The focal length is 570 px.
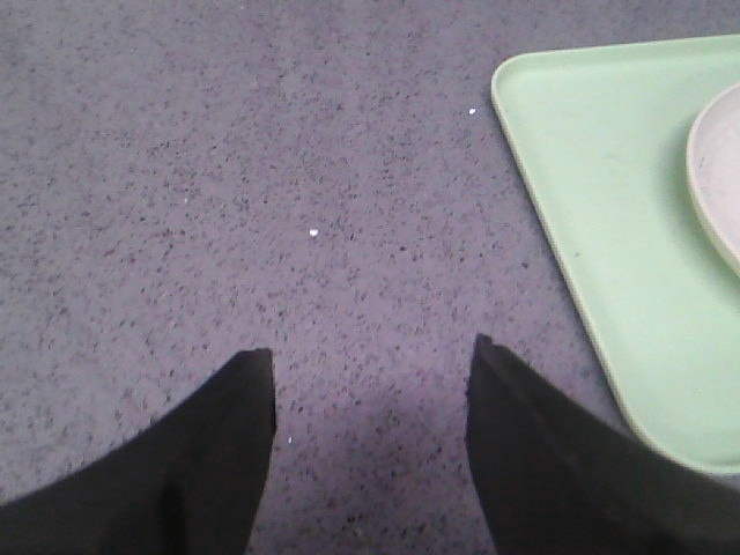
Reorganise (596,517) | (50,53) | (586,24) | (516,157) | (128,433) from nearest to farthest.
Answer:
(596,517), (128,433), (516,157), (50,53), (586,24)

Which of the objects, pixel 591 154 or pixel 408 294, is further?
pixel 591 154

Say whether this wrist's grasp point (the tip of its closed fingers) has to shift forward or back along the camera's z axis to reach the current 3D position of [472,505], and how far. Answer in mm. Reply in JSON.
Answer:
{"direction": "forward", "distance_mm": 115}

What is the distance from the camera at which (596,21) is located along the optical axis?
1.336 ft

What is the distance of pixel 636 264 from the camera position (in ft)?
0.967

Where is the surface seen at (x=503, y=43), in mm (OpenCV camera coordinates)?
(90, -143, 390)

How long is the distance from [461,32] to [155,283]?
26.3 centimetres

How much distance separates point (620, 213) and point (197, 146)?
0.241 meters

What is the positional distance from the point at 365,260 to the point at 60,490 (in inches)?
9.15

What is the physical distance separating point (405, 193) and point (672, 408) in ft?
0.543

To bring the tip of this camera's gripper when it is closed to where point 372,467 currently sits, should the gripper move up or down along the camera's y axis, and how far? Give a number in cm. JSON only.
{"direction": "down", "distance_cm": 5.6}

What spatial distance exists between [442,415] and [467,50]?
250mm

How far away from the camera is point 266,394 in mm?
108

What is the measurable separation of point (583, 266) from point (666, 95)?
150 mm

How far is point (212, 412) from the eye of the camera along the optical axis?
0.277 ft

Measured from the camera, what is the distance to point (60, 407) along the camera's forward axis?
0.812 ft

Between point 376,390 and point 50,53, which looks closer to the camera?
point 376,390

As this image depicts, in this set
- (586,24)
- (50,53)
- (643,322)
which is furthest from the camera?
(586,24)

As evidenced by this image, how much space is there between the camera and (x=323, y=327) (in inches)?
10.69

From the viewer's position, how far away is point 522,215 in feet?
1.023

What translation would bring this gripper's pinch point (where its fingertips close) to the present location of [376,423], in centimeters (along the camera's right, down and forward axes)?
(0.3, 4.1, 13.2)

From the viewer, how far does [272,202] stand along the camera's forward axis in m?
0.311

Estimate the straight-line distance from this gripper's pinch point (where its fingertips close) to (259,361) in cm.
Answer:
2.7

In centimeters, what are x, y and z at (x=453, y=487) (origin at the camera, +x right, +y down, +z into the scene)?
(3.4, 9.5, 23.5)

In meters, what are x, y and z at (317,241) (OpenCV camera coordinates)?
(-0.028, -0.007, 0.298)

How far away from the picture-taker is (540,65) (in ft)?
1.213

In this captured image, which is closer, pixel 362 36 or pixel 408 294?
pixel 408 294
